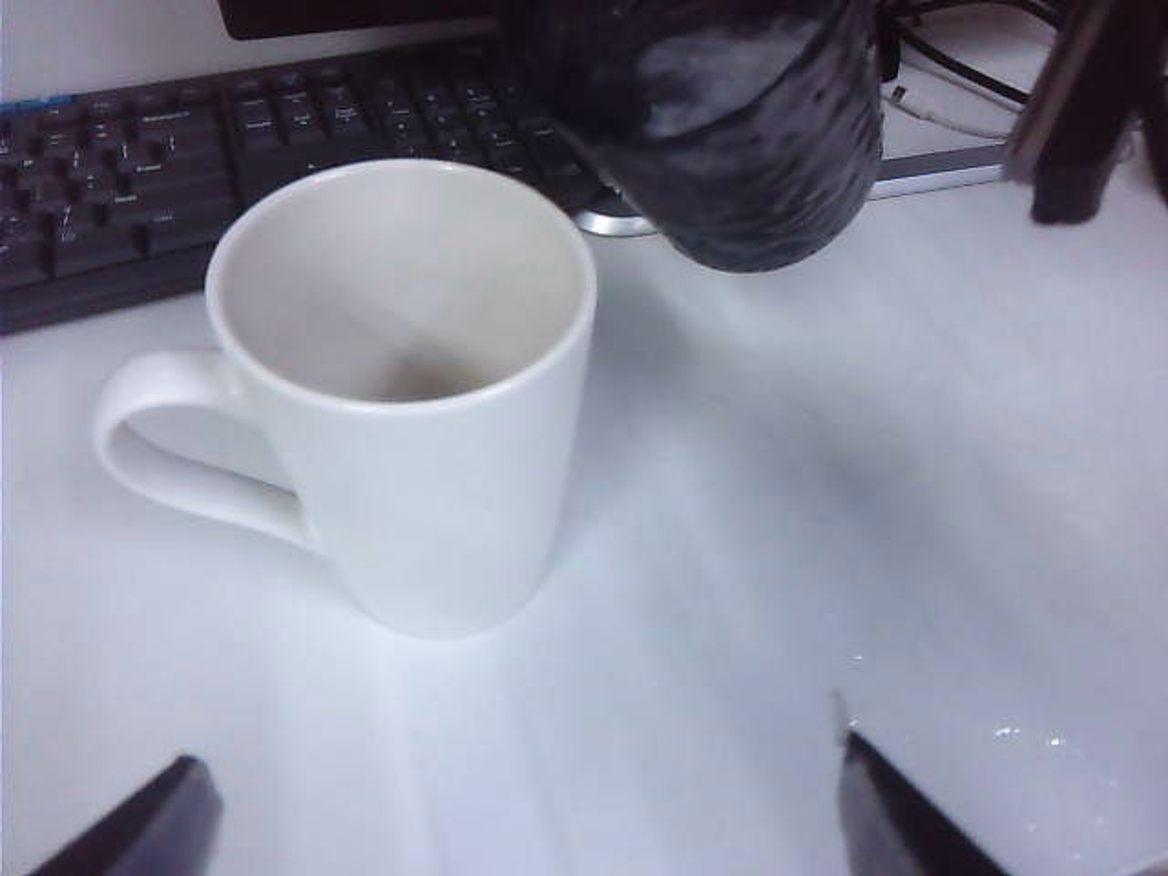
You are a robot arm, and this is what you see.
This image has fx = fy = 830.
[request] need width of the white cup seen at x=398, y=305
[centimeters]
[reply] The true width of the white cup seen at x=398, y=305 is 9.3cm.
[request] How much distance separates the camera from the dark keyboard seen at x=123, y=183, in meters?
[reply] The depth of the dark keyboard seen at x=123, y=183 is 0.345m.
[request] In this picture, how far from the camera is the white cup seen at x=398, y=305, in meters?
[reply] Seen from the camera, the white cup seen at x=398, y=305 lies at a depth of 0.236m.
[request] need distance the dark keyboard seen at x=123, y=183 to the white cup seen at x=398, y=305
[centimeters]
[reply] The dark keyboard seen at x=123, y=183 and the white cup seen at x=398, y=305 sit about 19.0cm from each other.
